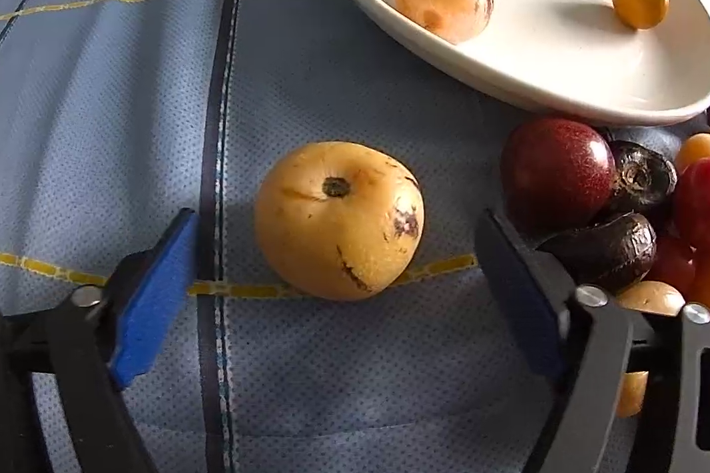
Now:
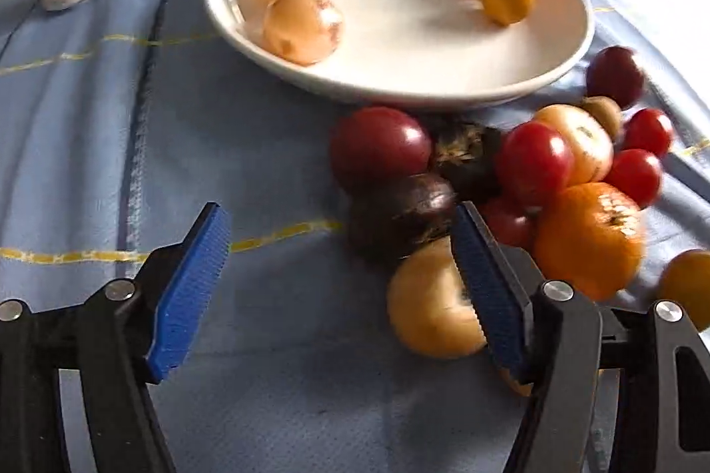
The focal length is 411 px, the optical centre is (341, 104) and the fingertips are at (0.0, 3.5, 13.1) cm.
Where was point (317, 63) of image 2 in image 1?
[464, 43]
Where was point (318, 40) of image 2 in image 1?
[471, 16]
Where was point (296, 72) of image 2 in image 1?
[446, 50]
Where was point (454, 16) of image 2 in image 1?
[587, 9]
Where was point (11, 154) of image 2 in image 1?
[43, 111]
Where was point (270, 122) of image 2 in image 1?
[394, 106]
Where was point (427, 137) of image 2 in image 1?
[611, 162]
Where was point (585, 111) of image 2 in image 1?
out of view
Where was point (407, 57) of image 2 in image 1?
[558, 52]
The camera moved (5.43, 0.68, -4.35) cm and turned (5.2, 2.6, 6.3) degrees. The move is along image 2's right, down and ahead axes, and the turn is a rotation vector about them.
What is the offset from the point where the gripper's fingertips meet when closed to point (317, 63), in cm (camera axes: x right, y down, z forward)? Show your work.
Same point in image 1: (464, 43)
Lens distortion: small
With the camera's turn undone = (464, 43) rotated by (-5.2, -2.6, -6.3) degrees = (438, 69)
Shift in x = 438 - 317 = 121 px
Pixels from centre = 438 - 341 = 97 px
Depth = (focal length * move right - pixels from centre * move ahead) / shift = (411 * 5.43 - 97 * (-4.35)) / 121 = (2231.73 - (-421.95)) / 121 = 2653.68 / 121 = 21.9 cm
Right of the camera = (x - centre x) * depth / focal length = (317 - 341) * 21.9 / 411 = -1.3 cm
Down from the camera = (y - centre y) * depth / focal length = (63 - 104) * 21.9 / 411 = -2.2 cm
Offset = (right, down, depth) - fingertips = (-1.3, -2.2, 21.9) - (0.0, 3.5, 13.1) = (-1.3, -5.7, 8.8) cm
Would the fingertips close on that exact spot? no
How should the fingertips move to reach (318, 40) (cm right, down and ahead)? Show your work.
Same point in image 1: (471, 16)
Lens distortion: small
With the camera's turn undone = (471, 16) rotated by (-5.2, -2.6, -6.3) degrees = (441, 43)
Shift in x = 441 - 318 = 123 px
Pixels from centre = 441 - 341 = 100 px
Depth = (focal length * move right - pixels from centre * move ahead) / shift = (411 * 5.43 - 100 * (-4.35)) / 123 = (2231.73 - (-435)) / 123 = 2666.73 / 123 = 21.7 cm
Right of the camera = (x - centre x) * depth / focal length = (318 - 341) * 21.7 / 411 = -1.2 cm
Down from the camera = (y - centre y) * depth / focal length = (40 - 104) * 21.7 / 411 = -3.4 cm
Offset = (right, down, depth) - fingertips = (-1.2, -3.4, 21.7) - (0.0, 3.5, 13.1) = (-1.2, -6.9, 8.6) cm
Would the fingertips close on that exact spot? no
